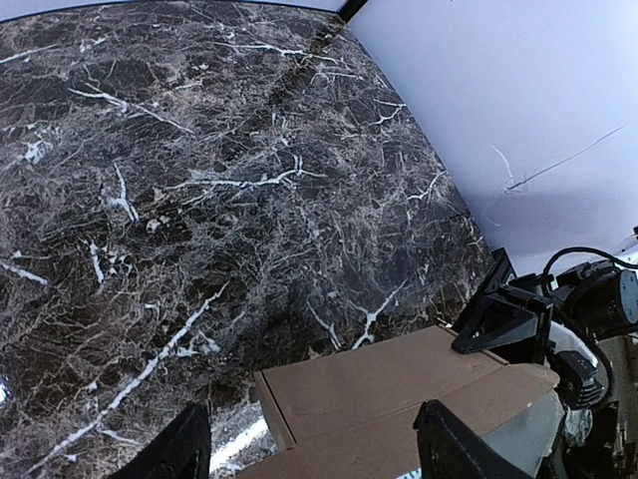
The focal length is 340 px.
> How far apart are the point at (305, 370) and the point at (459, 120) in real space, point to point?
699 mm
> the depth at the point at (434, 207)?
618 mm
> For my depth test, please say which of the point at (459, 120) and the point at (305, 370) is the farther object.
the point at (459, 120)
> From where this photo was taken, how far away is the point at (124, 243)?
301 mm
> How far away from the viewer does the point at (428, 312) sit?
508 mm
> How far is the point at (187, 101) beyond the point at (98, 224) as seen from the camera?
106 mm
